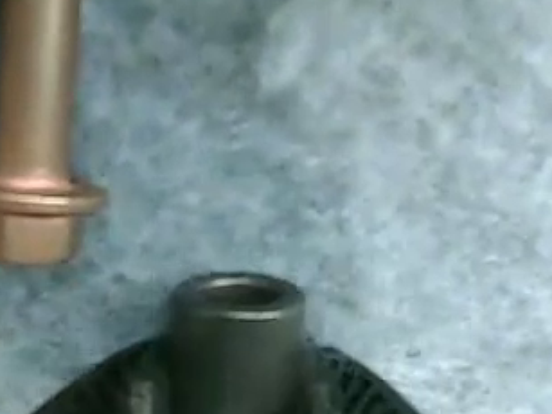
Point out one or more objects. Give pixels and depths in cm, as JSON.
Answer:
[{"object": "short black sleeve", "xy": [236, 333], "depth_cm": 10.3}]

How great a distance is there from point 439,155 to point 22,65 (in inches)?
2.28

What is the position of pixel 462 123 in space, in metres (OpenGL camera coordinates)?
(0.026, 0.012, -0.116)

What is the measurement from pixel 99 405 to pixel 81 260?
2.2 centimetres

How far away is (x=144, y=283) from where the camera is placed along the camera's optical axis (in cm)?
11.7

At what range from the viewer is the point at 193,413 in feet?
0.351

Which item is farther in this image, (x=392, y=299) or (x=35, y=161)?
(x=392, y=299)

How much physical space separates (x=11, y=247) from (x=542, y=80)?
2.96 inches

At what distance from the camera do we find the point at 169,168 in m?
0.113

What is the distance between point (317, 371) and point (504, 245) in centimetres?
3.4

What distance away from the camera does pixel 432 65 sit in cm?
11.3

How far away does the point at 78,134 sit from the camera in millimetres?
111

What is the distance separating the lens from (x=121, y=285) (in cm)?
11.7

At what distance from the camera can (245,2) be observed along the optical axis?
0.109 metres

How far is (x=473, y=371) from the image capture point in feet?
0.409

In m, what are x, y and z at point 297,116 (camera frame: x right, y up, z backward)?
(0.003, 0.013, -0.113)
